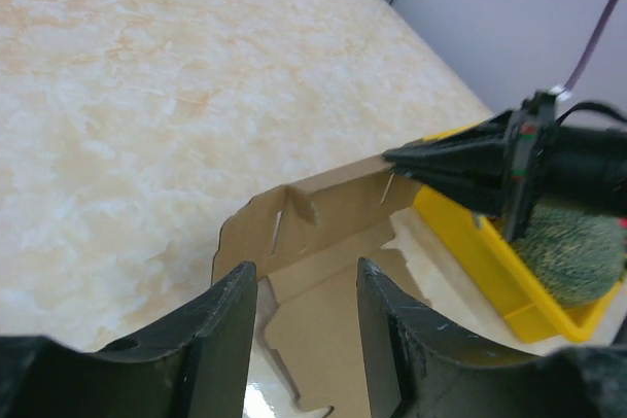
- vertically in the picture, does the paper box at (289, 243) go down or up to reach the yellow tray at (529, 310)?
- down
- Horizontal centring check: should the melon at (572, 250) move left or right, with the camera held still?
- left
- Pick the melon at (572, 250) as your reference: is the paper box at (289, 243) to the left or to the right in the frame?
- left
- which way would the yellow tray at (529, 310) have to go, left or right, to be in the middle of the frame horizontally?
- left
